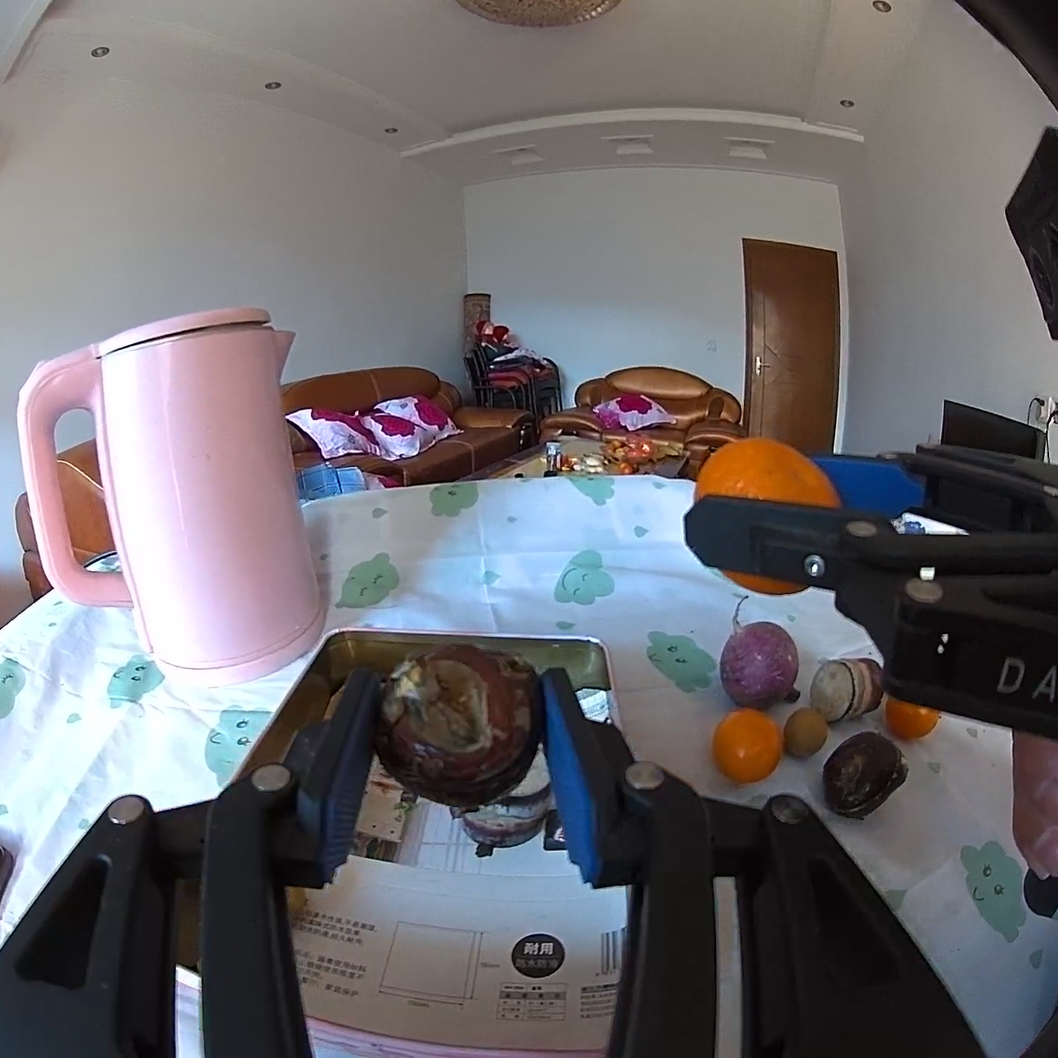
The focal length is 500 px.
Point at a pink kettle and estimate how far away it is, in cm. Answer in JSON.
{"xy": [216, 582], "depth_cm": 28.0}
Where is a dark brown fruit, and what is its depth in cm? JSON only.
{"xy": [461, 718], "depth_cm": 10.0}
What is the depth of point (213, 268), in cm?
216.6
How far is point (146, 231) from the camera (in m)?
1.745
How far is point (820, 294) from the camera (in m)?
2.934
